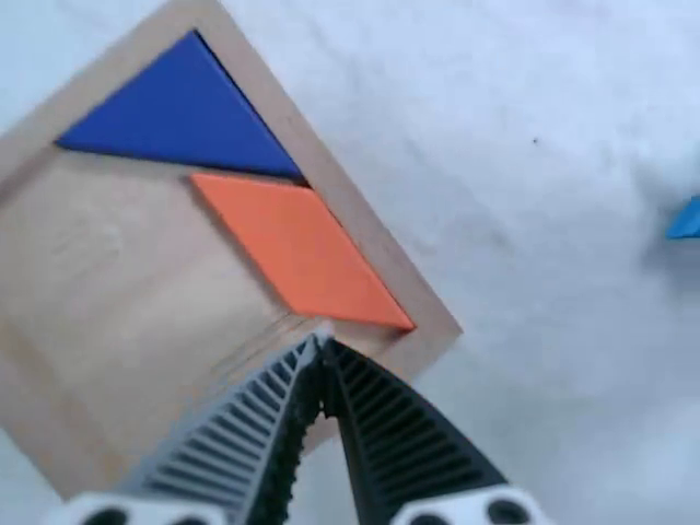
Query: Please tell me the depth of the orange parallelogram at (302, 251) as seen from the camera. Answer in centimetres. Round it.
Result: 14 centimetres
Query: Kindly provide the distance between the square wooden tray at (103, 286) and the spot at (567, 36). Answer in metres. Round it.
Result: 0.15 metres
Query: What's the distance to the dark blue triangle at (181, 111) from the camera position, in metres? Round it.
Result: 0.14 metres
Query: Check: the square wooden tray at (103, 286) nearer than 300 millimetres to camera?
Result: yes
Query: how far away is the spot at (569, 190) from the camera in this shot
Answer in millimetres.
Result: 145 millimetres
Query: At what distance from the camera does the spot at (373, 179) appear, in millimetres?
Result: 144 millimetres
